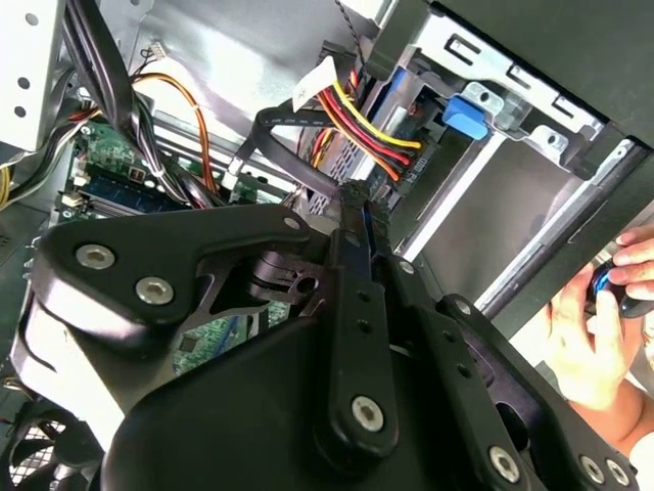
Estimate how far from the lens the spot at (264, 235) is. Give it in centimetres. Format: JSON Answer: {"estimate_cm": 10.1}
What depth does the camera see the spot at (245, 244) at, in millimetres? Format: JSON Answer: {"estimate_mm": 97}
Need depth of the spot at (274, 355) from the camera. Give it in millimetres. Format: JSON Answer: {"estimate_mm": 75}
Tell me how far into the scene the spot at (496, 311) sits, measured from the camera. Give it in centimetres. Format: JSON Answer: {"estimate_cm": 19.0}
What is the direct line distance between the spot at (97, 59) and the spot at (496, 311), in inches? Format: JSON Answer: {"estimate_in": 7.9}
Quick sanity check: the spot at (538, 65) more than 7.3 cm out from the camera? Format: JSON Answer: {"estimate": true}
